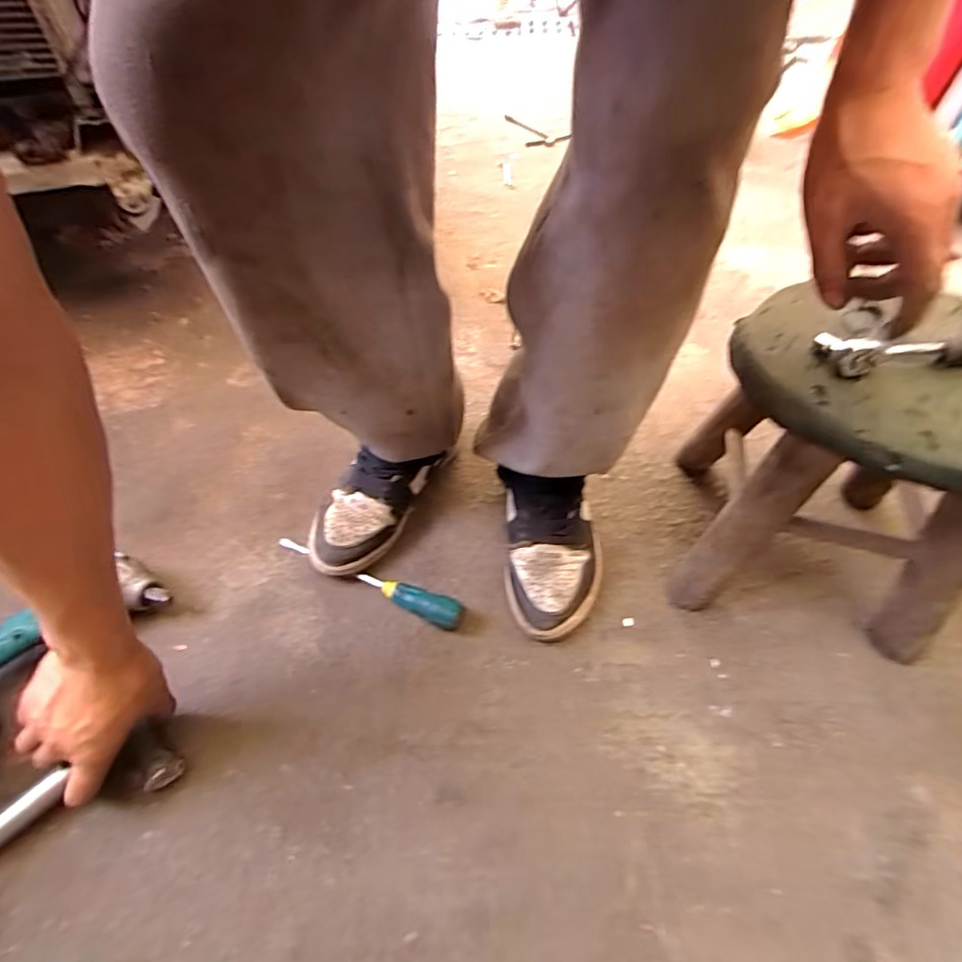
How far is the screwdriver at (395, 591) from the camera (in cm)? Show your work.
Opposite edges: (279, 545), (463, 619)
Real span across the view ≈ 22.0 cm
Span in pixels = √((463 - 279)² + (619 - 545)²) = 198 px
Focal length ≈ 520 px
Distance from the camera = focal length · real span / span in pixels = 520 · 22.0 / 198 = 57.8 cm
